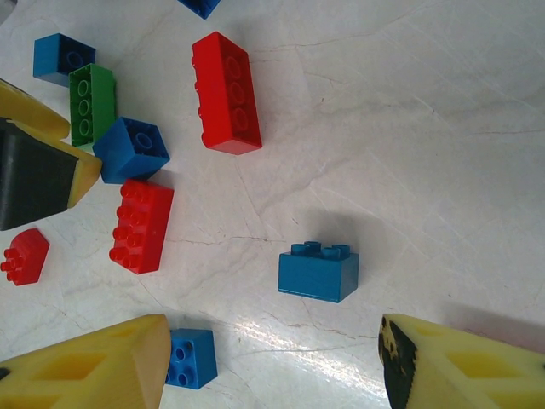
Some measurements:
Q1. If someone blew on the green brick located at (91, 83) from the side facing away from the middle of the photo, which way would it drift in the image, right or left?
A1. right

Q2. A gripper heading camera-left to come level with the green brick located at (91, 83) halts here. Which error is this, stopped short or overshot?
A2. stopped short

